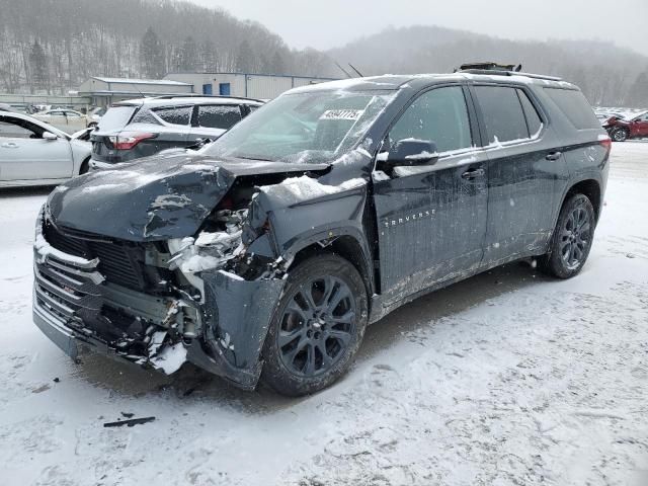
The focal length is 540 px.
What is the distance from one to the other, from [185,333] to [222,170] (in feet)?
2.78

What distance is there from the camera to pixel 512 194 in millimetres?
4137

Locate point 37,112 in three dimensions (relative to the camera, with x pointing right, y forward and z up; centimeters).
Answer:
(-1963, 3684, 893)

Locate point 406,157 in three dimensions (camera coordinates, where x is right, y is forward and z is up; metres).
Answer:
(0.48, 3.13, 0.50)

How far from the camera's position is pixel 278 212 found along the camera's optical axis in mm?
2596

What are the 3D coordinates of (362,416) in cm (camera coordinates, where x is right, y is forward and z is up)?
(20, 277, -90)

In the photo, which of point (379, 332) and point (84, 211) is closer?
point (84, 211)

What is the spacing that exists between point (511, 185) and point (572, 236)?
4.25 feet

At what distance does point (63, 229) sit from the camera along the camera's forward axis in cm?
278

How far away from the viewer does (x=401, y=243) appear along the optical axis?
331 cm

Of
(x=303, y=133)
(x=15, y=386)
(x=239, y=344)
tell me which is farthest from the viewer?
(x=303, y=133)

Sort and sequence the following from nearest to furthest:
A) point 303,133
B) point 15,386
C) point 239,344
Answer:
point 239,344 → point 15,386 → point 303,133

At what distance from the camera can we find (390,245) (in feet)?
10.6

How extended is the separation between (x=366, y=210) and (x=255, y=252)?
0.82 m

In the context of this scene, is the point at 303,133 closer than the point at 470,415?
No

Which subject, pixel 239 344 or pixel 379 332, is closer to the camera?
pixel 239 344

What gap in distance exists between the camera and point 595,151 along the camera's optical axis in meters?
5.05

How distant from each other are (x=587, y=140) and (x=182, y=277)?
4.09 m

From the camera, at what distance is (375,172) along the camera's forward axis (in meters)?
3.18

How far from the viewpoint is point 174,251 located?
2.53 meters

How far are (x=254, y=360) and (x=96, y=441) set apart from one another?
82 cm

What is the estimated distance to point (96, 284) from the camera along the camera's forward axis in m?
2.71

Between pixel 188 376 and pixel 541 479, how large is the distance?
6.34 feet
